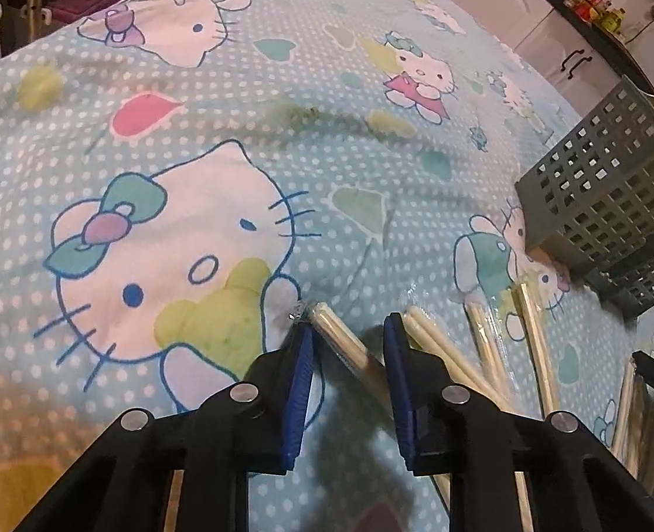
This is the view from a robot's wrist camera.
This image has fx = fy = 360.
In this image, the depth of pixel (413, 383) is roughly 85 mm.
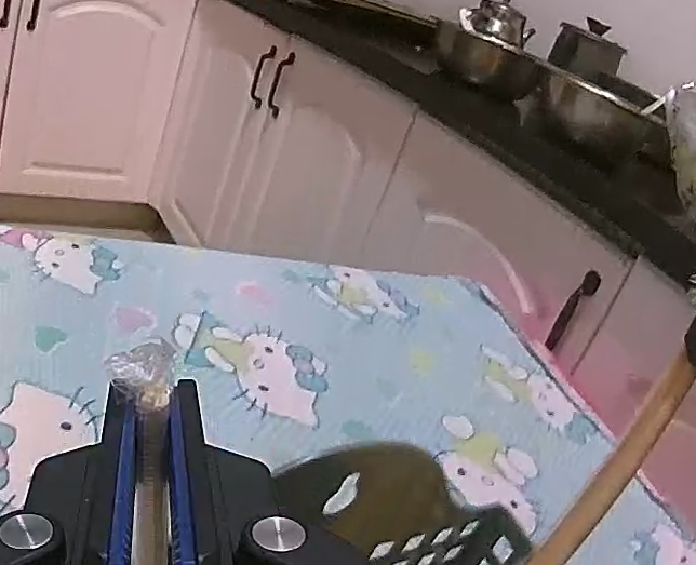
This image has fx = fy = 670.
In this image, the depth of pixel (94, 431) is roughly 347 mm.
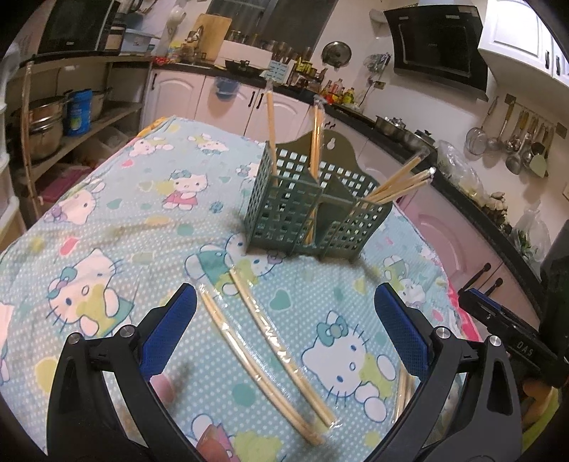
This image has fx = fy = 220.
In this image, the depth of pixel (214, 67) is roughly 1364 mm.
